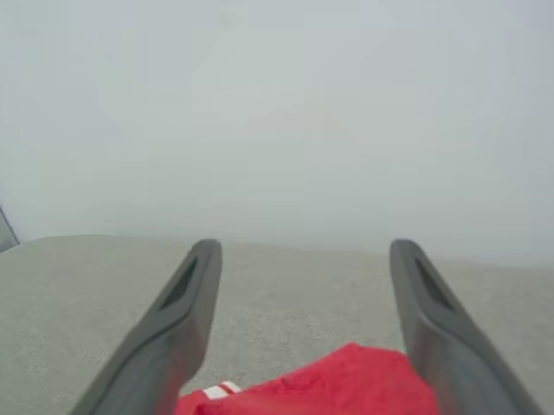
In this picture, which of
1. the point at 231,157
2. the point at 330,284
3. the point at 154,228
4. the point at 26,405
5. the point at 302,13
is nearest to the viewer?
the point at 26,405

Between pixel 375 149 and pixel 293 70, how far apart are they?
149mm

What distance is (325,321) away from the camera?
0.358m

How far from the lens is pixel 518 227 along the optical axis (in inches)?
20.68

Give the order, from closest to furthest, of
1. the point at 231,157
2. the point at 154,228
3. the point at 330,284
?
1. the point at 330,284
2. the point at 231,157
3. the point at 154,228

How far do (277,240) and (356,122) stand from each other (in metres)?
0.240

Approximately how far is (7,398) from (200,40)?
48.4 cm

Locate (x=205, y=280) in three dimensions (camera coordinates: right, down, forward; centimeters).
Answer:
(-1.5, 1.6, 9.3)

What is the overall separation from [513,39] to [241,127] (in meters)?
0.366

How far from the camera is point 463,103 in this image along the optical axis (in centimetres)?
49.5

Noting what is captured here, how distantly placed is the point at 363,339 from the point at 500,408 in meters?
0.277

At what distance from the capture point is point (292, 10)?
1.772ft

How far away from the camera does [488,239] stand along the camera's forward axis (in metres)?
0.548

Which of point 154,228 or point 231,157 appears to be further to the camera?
point 154,228

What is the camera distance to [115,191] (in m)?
0.822

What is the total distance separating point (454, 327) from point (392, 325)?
279 millimetres

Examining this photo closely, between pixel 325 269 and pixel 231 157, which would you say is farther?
pixel 231 157

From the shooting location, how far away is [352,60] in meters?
0.532

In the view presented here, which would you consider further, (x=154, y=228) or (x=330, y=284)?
(x=154, y=228)

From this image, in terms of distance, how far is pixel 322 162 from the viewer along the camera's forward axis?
0.608 m

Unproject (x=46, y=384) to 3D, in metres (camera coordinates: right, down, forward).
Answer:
(-0.188, 0.144, 0.348)

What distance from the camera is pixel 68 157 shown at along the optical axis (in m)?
0.840

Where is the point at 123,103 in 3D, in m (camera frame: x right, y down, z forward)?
(-0.251, -0.170, 0.723)
